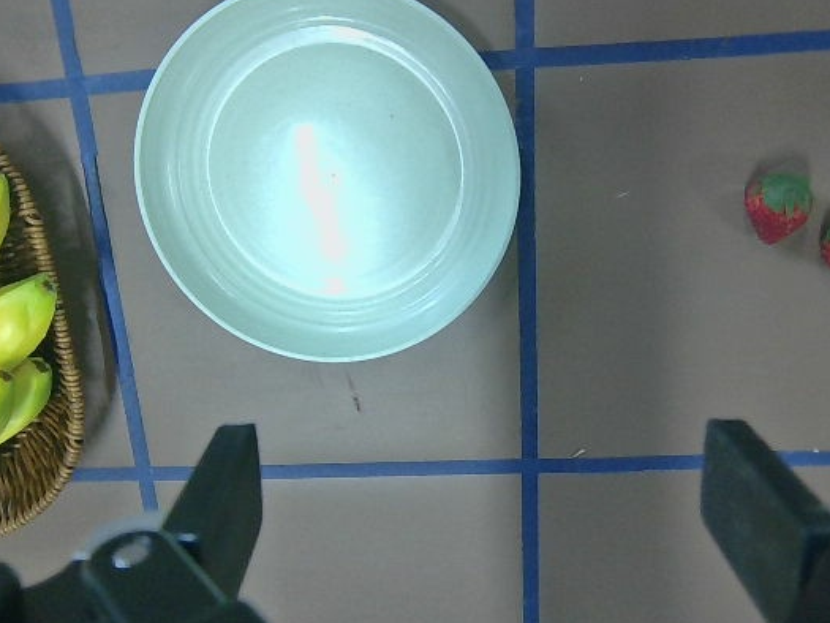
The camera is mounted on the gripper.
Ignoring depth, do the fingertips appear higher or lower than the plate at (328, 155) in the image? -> The fingertips are lower in the image.
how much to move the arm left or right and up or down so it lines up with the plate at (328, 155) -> Correction is 0.069m left and 0.045m up.
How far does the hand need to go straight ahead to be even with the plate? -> 0.241m more.
